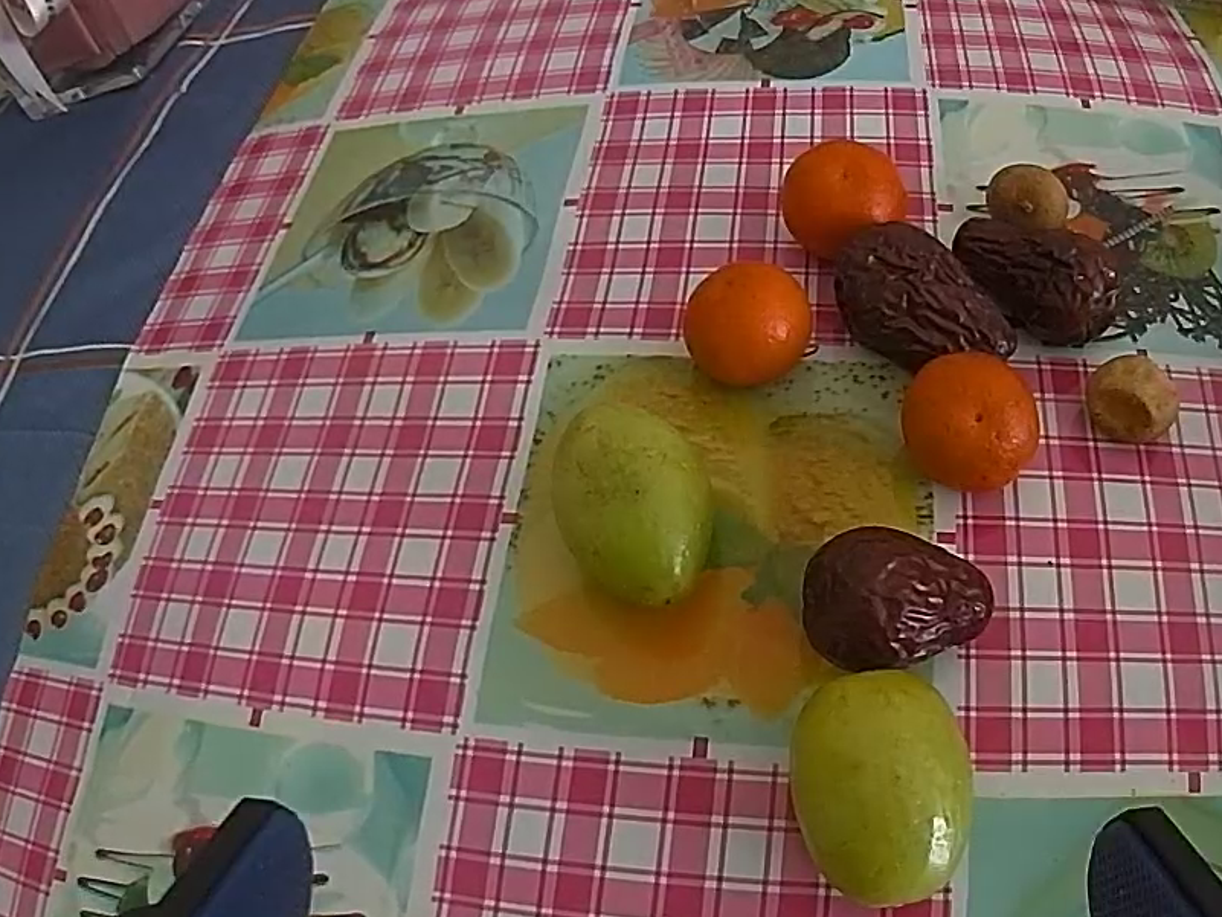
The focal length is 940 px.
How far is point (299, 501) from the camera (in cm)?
26.8
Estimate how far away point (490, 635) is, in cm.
24.0
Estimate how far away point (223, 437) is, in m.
0.284
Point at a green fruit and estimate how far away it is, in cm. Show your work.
Location: (884, 769)
Edge pixels: (791, 788), (971, 788)
Apparent size = 971 - 791 = 180 px
Real size ~ 3.7 cm
Depth = focal length * real size / apparent size = 940 * 3.7 / 180 = 19.3 cm
